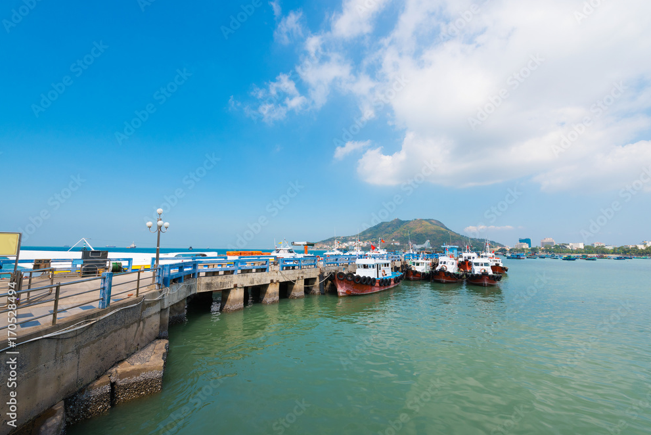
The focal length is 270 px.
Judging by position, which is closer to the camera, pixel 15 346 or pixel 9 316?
pixel 15 346

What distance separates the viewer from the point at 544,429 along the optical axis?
669cm

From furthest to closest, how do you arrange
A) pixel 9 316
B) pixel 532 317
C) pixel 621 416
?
pixel 532 317 → pixel 621 416 → pixel 9 316

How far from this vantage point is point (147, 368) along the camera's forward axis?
7.53 metres

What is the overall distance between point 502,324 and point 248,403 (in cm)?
1536

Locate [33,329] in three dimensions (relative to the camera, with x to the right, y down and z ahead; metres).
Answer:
(-6.07, 2.36, 5.59)

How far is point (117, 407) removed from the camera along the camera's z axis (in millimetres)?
6831

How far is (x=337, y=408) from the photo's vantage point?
7408mm

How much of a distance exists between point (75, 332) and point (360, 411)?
24.1 feet

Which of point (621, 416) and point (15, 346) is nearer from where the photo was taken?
point (15, 346)

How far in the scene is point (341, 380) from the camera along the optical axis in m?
8.89

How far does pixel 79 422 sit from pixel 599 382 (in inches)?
601

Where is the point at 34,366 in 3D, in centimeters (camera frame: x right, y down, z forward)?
(-569, 295, 526)

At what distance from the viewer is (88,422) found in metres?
6.22

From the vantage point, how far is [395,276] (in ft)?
104

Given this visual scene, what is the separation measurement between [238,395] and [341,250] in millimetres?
66294

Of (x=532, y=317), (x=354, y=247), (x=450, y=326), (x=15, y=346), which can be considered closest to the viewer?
(x=15, y=346)

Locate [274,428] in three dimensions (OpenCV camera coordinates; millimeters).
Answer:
(-1233, 5195, 6556)

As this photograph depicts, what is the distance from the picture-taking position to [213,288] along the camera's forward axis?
17.1 m

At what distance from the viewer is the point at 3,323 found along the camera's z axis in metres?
6.05

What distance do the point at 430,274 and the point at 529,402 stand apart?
3396cm

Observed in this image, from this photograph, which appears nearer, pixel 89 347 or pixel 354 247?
pixel 89 347

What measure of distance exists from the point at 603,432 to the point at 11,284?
52.5ft
